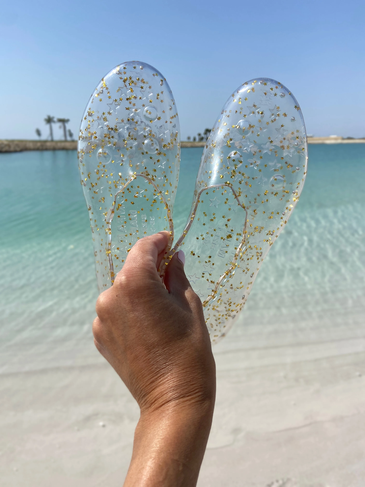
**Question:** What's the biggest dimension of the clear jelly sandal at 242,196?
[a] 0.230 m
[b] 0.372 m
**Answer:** [a]

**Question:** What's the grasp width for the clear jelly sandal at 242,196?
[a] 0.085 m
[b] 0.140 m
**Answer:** [a]

